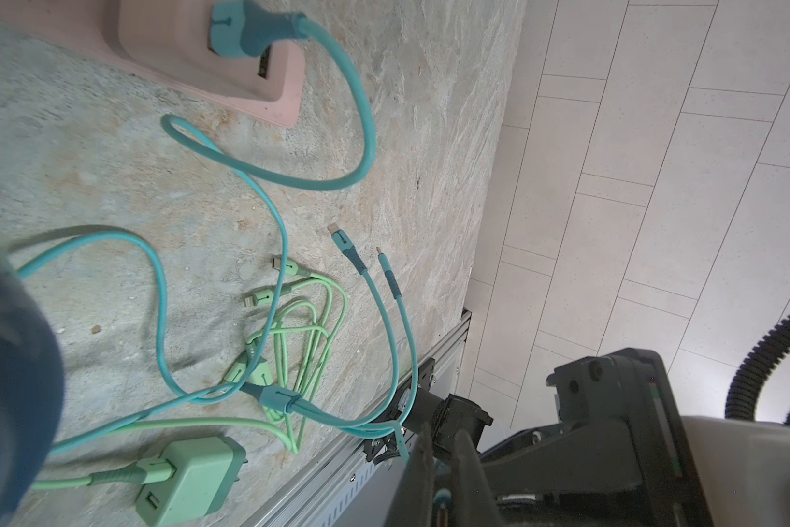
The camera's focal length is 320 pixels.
1. How far does the hand have to reach forward to get level with the pink power strip seen at [67, 21]?
a. 0.040 m
b. 0.067 m
b
2. Operator here: in the gripper camera, should I jog up or down to aim at the pink power strip seen at [67, 21]?
a. up
b. down
a
3. Quick one: lateral offset from the jaws to the pink power strip seen at [67, 21]?
a. 0.124 m left
b. 0.124 m right
a
